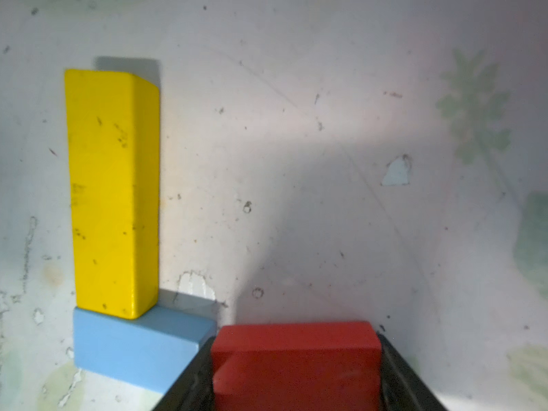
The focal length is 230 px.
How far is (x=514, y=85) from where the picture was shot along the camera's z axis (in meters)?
0.071

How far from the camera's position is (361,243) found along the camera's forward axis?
88mm

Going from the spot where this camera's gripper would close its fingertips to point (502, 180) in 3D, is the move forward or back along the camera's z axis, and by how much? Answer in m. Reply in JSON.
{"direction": "back", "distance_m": 0.019}

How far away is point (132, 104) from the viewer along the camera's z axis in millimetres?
87

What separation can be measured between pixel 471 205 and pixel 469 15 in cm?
5.8

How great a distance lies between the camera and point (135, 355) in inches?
3.92

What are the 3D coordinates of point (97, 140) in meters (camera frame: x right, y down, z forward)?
(-0.066, -0.022, 0.091)

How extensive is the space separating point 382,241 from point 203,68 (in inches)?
3.67

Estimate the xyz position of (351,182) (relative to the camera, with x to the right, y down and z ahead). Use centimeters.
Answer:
(3.0, -0.8, 8.6)

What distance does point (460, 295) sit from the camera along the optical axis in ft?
0.269

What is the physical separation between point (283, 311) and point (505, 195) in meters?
0.092

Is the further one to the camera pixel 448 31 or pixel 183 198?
pixel 183 198

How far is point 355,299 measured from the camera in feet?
0.298

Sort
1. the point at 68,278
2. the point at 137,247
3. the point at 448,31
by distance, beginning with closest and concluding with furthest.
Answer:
the point at 448,31 → the point at 137,247 → the point at 68,278

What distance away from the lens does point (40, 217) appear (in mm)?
122

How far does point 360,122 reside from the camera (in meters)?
0.083

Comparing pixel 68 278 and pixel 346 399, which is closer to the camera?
pixel 346 399

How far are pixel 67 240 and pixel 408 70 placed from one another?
0.165m

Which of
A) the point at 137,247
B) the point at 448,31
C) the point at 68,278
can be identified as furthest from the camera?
the point at 68,278

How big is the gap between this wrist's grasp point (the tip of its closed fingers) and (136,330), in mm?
63

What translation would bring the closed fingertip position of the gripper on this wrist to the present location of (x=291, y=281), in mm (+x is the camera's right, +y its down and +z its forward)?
(1, -23, 2)

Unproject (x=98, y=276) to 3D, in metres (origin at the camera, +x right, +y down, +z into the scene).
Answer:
(-0.072, 0.028, 0.100)

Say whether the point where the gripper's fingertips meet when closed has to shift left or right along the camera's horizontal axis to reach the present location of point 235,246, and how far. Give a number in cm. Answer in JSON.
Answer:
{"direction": "left", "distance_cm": 2.3}

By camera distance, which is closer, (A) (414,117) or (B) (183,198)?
(A) (414,117)

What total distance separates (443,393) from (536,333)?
41 millimetres

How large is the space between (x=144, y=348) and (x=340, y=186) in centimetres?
10.1

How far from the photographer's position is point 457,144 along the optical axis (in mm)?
77
